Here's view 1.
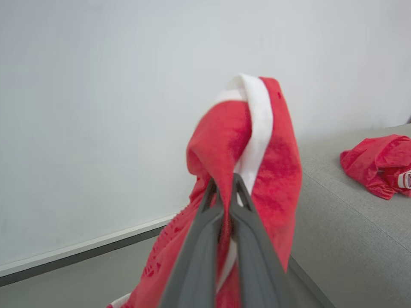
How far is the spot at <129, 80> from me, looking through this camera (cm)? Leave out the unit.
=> 41.0
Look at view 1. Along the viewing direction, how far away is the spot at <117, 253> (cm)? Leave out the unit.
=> 61.5
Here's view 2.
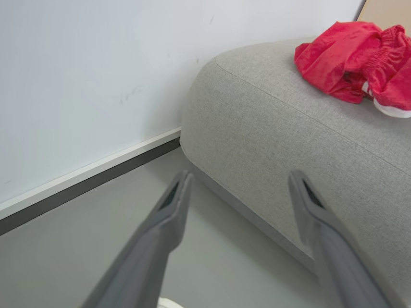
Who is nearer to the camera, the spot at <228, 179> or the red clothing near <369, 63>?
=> red clothing near <369, 63>
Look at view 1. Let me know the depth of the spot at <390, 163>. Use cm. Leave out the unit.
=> 39.9
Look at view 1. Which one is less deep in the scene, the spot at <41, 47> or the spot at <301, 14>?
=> spot at <41, 47>
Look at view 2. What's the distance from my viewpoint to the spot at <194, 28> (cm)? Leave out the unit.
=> 51.1
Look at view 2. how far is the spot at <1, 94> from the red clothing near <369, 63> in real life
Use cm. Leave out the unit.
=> 51.5
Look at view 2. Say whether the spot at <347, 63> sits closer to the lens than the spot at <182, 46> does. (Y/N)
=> Y
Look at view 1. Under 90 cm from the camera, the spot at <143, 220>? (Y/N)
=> Y
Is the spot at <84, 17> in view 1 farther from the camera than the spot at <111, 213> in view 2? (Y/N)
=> N
